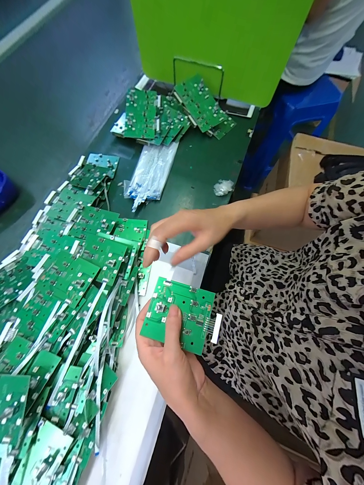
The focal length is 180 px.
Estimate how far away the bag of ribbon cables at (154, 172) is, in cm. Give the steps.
Endpoints: (158, 146), (134, 212)
Actual size ~ 18.1 cm
Size in the image = sqrt((158 - 134)**2 + (212 - 146)**2) = 70 px
Depth = focal length * actual size / size in the image = 180 * 18.1 / 70 = 46.5 cm
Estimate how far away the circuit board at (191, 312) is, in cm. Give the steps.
Endpoints: (148, 307), (219, 330)
Actual size ~ 9.6 cm
Size in the image = sqrt((219 - 148)**2 + (330 - 307)**2) = 75 px
Depth = focal length * actual size / size in the image = 180 * 9.6 / 75 = 23.0 cm
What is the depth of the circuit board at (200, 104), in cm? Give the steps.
Endpoints: (184, 81), (215, 126)
Actual size ~ 15.2 cm
Size in the image = sqrt((215 - 184)**2 + (126 - 81)**2) = 55 px
Depth = focal length * actual size / size in the image = 180 * 15.2 / 55 = 49.7 cm
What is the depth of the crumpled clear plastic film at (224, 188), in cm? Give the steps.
Endpoints: (213, 187), (233, 187)
Actual size ~ 4.9 cm
Size in the image = 233 - 213 = 20 px
Depth = focal length * actual size / size in the image = 180 * 4.9 / 20 = 44.1 cm
